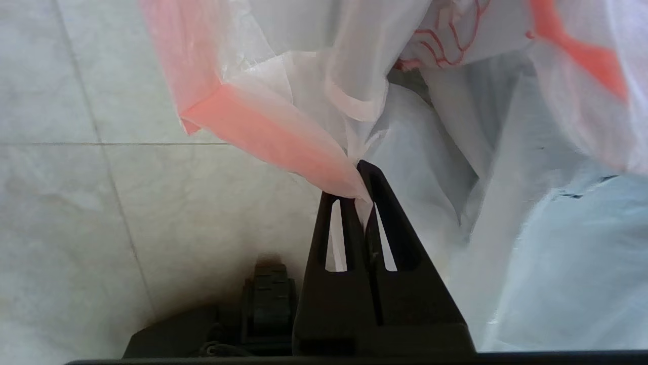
Q: Compute the norm of the vector from the spot at <202, 257> to the spot at <120, 337>.
A: 25.8 centimetres B: 5.2 centimetres C: 8.9 centimetres D: 15.2 centimetres
A: A: 25.8 centimetres
Q: So how far is the spot at <64, 89> from the spot at <201, 211>?
A: 14.4 centimetres B: 22.3 centimetres
A: B: 22.3 centimetres
Q: Which sits in front relative to the camera, the spot at <201, 211> or the spot at <64, 89>?
A: the spot at <64, 89> B: the spot at <201, 211>
A: A: the spot at <64, 89>
Q: Checking: how far is the spot at <202, 257> from my camera right now?
A: 54.8 centimetres B: 77.7 centimetres C: 38.6 centimetres
A: A: 54.8 centimetres
Q: How far does the spot at <85, 110> lie from the point of view of this shot?
A: 106.7 centimetres B: 40.1 centimetres C: 65.4 centimetres D: 24.6 centimetres
A: B: 40.1 centimetres
Q: What's the depth of the spot at <155, 194> in this frame?
A: 47.4 centimetres B: 90.9 centimetres
A: A: 47.4 centimetres
Q: Checking: how far is the spot at <54, 64> from my camera right now?
A: 37.1 centimetres B: 61.4 centimetres
A: A: 37.1 centimetres
Q: Please tell me the depth of the spot at <120, 337> as seen from the camera.
A: 42.0 centimetres B: 91.2 centimetres C: 28.5 centimetres D: 61.9 centimetres
A: D: 61.9 centimetres
